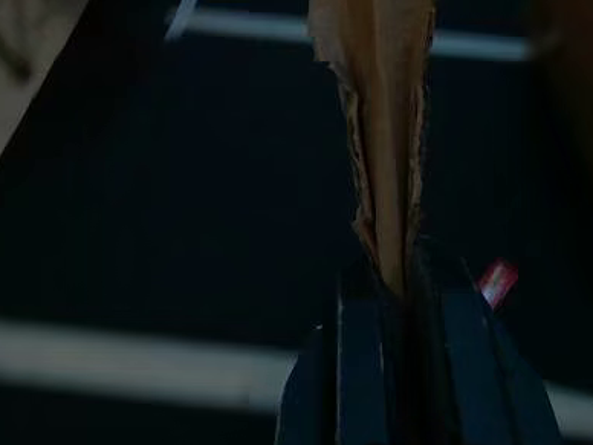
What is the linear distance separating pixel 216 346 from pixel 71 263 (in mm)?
257

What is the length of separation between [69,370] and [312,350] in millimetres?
810

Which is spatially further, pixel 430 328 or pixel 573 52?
pixel 573 52

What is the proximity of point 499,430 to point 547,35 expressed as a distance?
0.939 metres

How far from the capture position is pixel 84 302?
879mm

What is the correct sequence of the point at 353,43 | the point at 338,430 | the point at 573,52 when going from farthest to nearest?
the point at 573,52, the point at 353,43, the point at 338,430

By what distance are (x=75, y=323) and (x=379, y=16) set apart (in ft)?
2.762

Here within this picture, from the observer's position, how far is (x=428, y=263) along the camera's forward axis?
8.9cm

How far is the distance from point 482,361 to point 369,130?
0.037 m

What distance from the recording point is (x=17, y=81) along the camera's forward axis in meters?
1.140

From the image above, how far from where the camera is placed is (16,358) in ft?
2.781

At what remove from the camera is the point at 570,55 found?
32.48 inches

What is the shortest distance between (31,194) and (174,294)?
0.308 meters

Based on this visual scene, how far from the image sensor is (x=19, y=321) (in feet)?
2.873

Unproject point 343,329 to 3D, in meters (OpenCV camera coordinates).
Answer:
(0.006, 0.014, 0.081)

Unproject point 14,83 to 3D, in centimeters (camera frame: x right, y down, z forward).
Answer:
(-50.0, -24.9, 113.8)

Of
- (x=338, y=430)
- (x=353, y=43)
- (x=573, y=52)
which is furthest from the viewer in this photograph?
(x=573, y=52)

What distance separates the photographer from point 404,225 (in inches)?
3.55

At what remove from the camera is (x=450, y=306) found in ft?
0.263

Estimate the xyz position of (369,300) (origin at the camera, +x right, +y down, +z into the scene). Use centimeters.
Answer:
(1.0, 1.1, 8.6)

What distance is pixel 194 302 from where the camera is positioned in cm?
85.2

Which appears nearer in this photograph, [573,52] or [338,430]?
[338,430]
